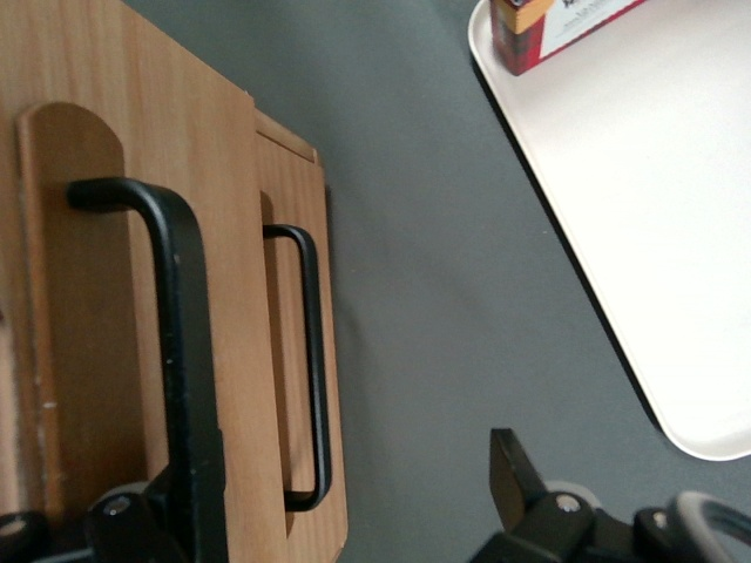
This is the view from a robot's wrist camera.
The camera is 37.1 cm above the table.
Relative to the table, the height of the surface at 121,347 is 25.2 cm.
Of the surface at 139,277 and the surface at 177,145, the surface at 177,145 is lower.
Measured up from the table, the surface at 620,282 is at 0.0 cm.
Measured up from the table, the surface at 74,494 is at 27.5 cm.
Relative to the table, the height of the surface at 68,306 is 26.8 cm.
